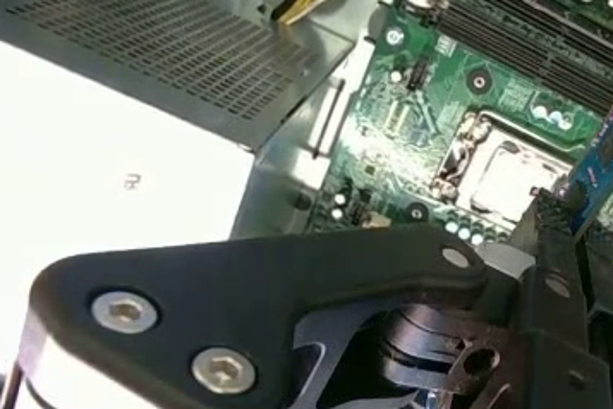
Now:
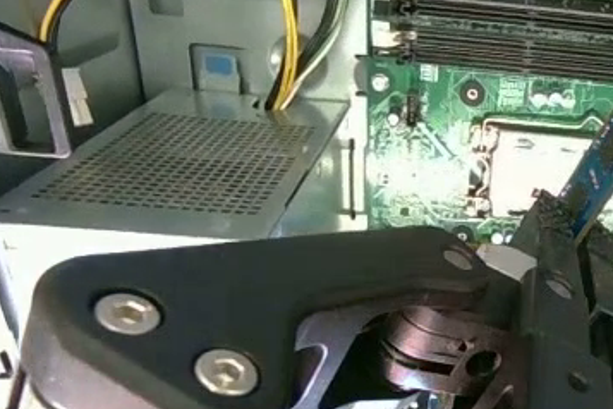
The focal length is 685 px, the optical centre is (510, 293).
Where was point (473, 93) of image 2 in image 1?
[479, 82]
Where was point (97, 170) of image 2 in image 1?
[83, 11]
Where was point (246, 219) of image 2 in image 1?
[239, 121]
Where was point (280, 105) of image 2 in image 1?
[287, 19]
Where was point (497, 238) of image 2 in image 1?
[451, 226]
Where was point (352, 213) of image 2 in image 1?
[315, 153]
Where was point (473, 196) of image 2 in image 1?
[442, 179]
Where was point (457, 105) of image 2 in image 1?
[460, 87]
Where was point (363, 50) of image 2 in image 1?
out of view
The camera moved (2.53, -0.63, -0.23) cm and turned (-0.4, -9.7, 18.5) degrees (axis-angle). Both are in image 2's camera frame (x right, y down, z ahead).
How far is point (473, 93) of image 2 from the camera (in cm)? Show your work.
Match in image 1: (479, 82)
Lens distortion: small
With the camera's turn undone = (479, 82) rotated by (0.4, 9.7, -18.5) degrees = (527, 79)
Disparity in x = 527 - 473 = 54 px
Pixels from centre = 527 - 510 = 17 px
Depth = (focal length * move right - pixels from centre * move ahead) / disparity = (685 * 2.53 - 17 * (-0.23)) / 54 = (1733.05 - (-3.91)) / 54 = 1736.96 / 54 = 32.2 cm
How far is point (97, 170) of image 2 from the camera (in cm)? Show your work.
Match in image 1: (83, 11)
Lens distortion: too large to triangulate
Depth by eye: about 23.3 cm
